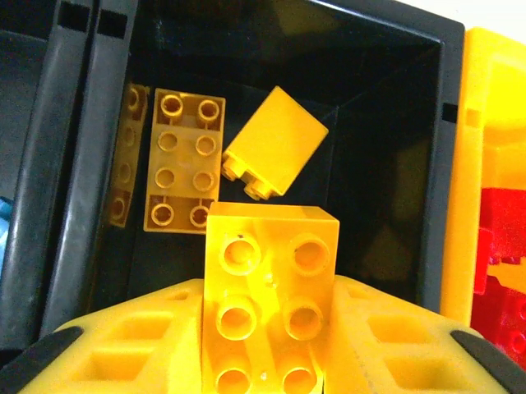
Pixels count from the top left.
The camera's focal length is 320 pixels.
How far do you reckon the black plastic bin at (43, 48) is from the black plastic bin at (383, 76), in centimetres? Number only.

15.7

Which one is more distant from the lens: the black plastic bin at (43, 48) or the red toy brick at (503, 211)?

red toy brick

